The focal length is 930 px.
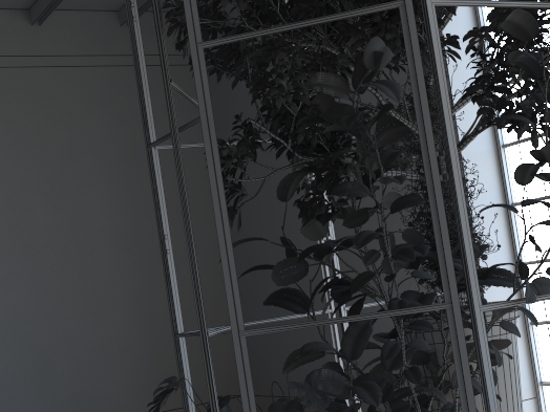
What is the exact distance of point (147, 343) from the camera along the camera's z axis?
8941mm

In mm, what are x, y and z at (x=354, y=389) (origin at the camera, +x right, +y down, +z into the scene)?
(283, 659, 3340)

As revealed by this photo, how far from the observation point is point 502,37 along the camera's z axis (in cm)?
413

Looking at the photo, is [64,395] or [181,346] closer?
[181,346]

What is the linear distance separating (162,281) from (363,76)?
6191 mm

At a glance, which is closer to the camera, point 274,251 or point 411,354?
point 411,354

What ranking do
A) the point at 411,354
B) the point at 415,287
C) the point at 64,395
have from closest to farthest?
1. the point at 411,354
2. the point at 415,287
3. the point at 64,395

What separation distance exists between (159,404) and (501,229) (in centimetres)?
348

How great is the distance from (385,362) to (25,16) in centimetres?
610

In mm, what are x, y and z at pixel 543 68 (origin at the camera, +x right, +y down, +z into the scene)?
(969, -496, 3541)

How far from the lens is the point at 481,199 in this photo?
21.9 feet

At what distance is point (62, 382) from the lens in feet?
27.7

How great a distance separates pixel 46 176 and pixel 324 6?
5086mm

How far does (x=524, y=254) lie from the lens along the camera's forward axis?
264 inches

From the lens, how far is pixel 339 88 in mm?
3259

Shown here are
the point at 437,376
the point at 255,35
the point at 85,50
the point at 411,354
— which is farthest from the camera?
the point at 85,50

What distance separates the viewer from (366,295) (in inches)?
166

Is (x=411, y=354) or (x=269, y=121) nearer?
(x=411, y=354)

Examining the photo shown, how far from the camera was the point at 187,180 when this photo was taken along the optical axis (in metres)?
9.46

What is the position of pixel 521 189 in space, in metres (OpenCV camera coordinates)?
(1.70, -0.11, 6.70)

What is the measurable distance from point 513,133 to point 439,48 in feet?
11.2

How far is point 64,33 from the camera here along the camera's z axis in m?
9.02

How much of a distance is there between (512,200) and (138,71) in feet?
9.48
